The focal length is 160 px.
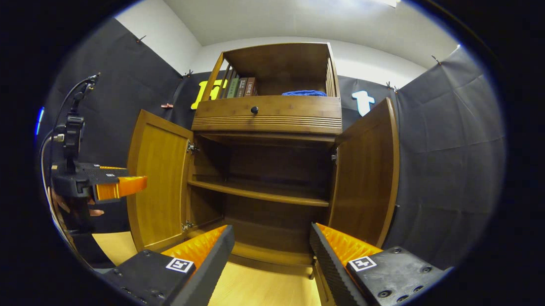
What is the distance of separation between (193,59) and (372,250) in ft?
8.71

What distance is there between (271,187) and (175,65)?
6.673ft

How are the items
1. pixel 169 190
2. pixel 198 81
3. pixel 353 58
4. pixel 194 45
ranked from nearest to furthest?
pixel 169 190, pixel 198 81, pixel 353 58, pixel 194 45

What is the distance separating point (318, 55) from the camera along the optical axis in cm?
69.5

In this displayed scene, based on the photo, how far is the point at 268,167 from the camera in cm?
85.3

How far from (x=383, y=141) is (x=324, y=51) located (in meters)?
0.76

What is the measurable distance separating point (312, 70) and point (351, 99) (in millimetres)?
454

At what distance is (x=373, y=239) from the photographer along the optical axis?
0.17 metres

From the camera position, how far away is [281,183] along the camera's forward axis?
32.46 inches

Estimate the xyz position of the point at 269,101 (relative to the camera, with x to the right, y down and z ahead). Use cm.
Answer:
(-1.1, -21.0, 53.8)

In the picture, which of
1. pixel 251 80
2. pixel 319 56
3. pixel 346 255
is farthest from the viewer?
pixel 251 80

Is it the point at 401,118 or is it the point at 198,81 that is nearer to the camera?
the point at 401,118

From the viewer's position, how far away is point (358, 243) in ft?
0.28

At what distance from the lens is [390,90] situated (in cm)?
103.8

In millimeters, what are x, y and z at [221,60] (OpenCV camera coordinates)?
(-292, -606, 734)

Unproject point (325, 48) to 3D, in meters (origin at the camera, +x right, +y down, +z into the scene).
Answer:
(0.279, -0.627, 0.623)

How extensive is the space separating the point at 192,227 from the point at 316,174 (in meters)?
0.69

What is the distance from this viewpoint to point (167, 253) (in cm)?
6.9

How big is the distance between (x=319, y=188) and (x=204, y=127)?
0.65 meters

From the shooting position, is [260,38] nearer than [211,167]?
No

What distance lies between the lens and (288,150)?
85.2 cm

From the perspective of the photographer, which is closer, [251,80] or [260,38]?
[251,80]

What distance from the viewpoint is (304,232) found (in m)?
0.78
